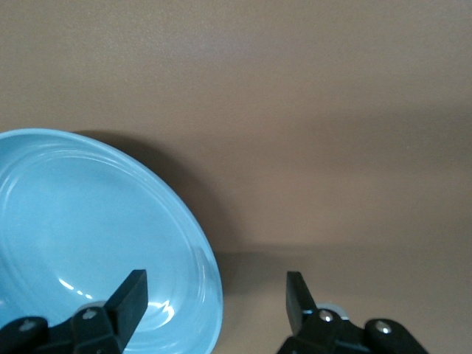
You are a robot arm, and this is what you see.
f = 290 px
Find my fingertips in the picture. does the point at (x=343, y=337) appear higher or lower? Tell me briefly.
In the picture, the point at (x=343, y=337) appears lower than the fingertips.
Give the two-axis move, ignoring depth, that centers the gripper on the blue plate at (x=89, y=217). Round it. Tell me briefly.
I'd say 9 centimetres left and 3 centimetres up.
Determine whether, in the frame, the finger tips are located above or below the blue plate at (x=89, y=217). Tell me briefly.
In the frame, the finger tips are below the blue plate at (x=89, y=217).
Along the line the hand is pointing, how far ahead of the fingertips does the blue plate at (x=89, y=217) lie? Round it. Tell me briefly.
The blue plate at (x=89, y=217): 3 centimetres.
